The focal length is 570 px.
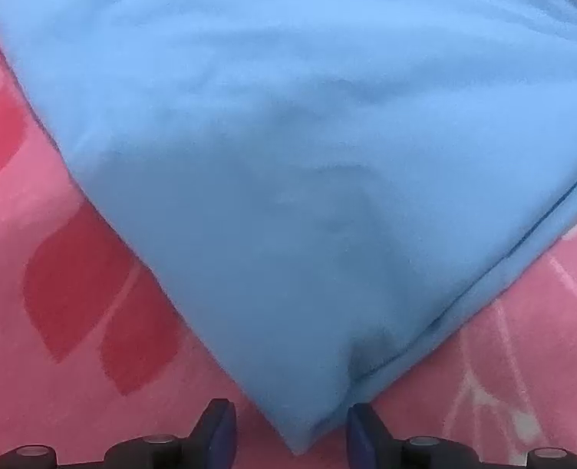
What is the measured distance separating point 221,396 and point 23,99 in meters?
0.165

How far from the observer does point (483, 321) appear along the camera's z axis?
0.186 meters

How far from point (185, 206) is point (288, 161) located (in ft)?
0.135

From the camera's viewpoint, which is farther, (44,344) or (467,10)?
(467,10)

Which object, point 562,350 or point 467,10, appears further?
point 467,10

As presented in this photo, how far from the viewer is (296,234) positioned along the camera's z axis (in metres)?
0.197

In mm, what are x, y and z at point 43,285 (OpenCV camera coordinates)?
(-89, 17, 194)

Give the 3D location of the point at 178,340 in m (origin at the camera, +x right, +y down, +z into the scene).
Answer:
(-0.036, 0.035, 0.184)

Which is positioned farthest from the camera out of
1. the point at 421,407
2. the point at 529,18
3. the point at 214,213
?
the point at 529,18

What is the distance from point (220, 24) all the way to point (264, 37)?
0.071 feet

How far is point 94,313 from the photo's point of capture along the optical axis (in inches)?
7.46

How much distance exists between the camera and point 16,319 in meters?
0.188

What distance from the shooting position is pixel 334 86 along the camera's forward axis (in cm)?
22.8

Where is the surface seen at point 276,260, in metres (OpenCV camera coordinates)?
(-0.004, 0.009, 0.193)

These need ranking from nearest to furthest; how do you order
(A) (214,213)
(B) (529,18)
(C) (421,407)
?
(C) (421,407) → (A) (214,213) → (B) (529,18)

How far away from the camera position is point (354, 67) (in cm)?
23.3

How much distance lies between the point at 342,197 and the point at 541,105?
102 mm

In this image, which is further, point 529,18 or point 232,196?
point 529,18

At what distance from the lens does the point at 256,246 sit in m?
0.195

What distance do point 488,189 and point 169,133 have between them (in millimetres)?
123

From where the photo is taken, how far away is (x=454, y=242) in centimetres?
19.5

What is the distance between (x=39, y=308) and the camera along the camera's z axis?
7.49 inches

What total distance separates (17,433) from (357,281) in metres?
0.126
